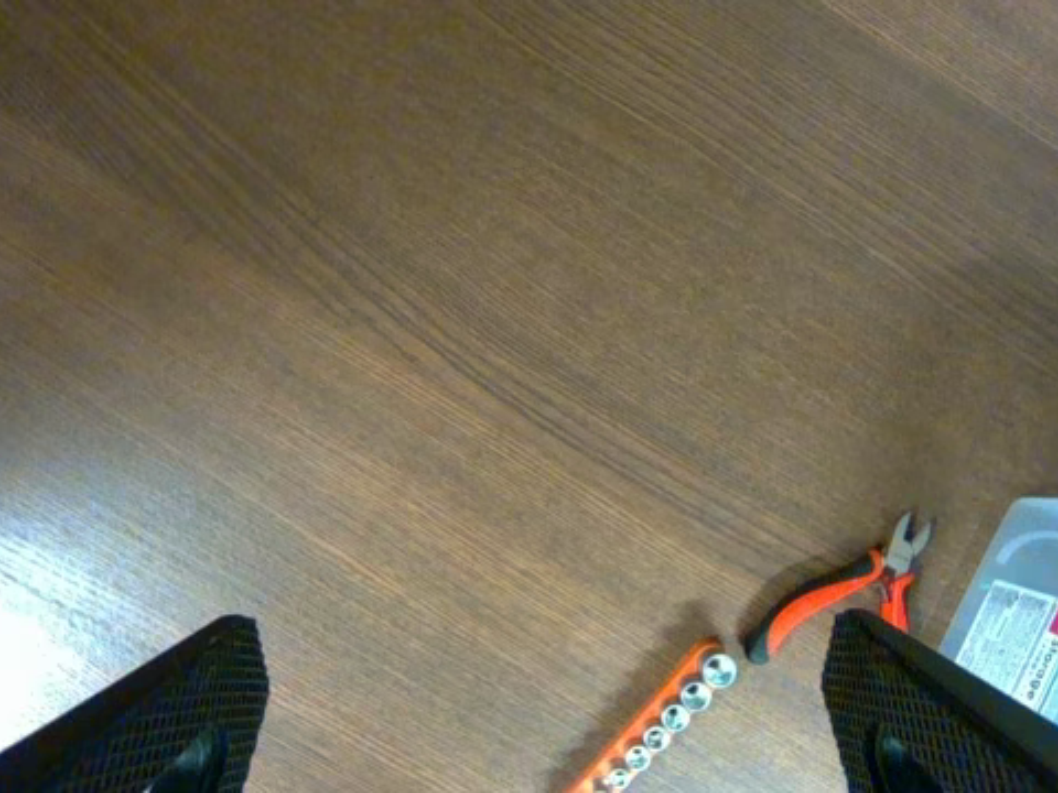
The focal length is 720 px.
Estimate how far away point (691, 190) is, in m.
0.37
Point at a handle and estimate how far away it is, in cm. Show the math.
Pixel: (845, 582)
Edge pixels: (748, 650), (878, 552)
Span in pixels = sqrt((878 - 748)^2 + (650 - 552)^2) = 163 px
Real span ≈ 8.2 cm
Distance from the camera = focal length * real span / span in pixels = 720 * 8.2 / 163 = 36.2 cm
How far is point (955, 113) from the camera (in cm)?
37.9
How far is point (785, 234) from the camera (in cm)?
37.2
